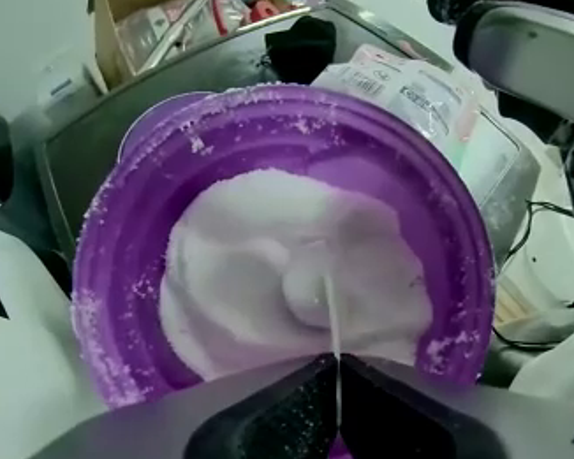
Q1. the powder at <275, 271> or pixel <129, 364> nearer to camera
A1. pixel <129, 364>

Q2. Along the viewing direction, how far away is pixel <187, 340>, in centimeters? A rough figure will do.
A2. ~14cm

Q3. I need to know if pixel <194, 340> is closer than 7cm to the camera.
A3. no

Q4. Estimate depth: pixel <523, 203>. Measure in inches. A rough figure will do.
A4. ~11in

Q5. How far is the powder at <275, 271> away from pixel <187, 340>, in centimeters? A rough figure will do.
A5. ~6cm

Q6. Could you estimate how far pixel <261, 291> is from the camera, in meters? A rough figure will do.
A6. ~0.15m

